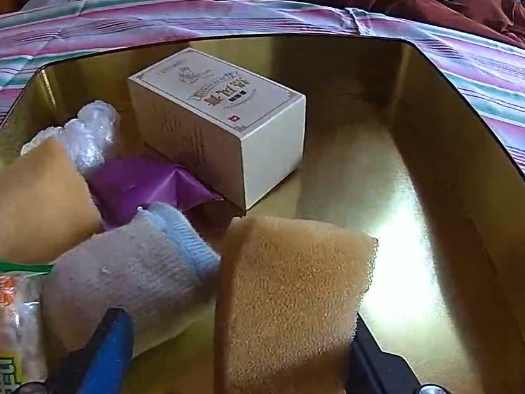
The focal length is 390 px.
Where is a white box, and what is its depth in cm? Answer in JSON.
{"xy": [217, 118], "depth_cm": 18.7}
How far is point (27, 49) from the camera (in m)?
0.38
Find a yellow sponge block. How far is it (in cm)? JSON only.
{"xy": [295, 282], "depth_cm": 10.0}
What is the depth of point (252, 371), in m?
0.10
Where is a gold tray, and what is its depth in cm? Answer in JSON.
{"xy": [479, 294], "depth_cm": 17.2}
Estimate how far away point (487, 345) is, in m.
0.15
